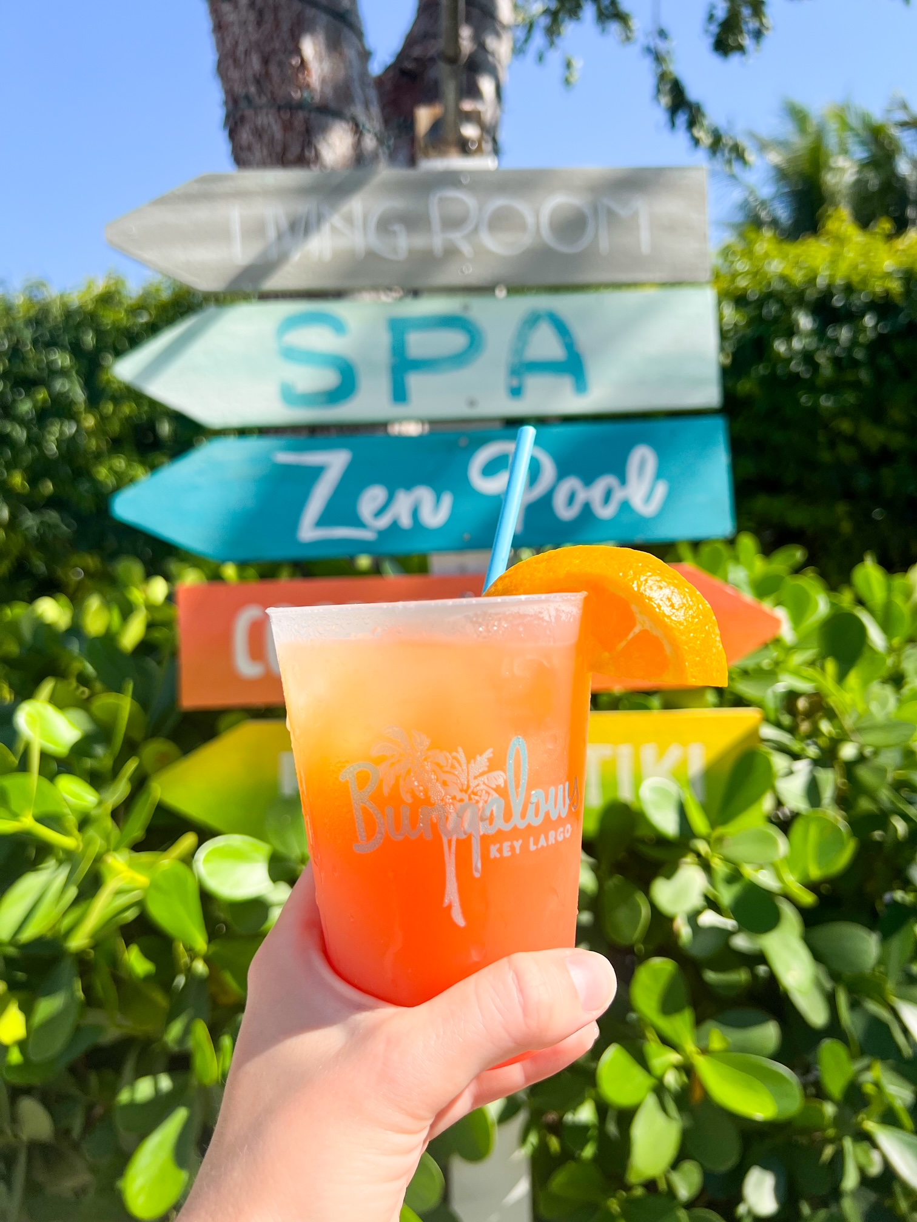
Prompt: How far is the blue drinking straw from me, looking through this camera? (in m)
Response: 0.373 m

Prompt: Out of the spot at pixel (199, 479) and the spot at pixel (432, 688), which is closer in?
Response: the spot at pixel (432, 688)

Prompt: Is the spot at pixel (279, 188) more remote from the camera than the clear plastic cup?
Response: yes

Prompt: Who is nearer to the camera, the orange slice garnish or the spot at pixel (880, 838)?
Response: the orange slice garnish

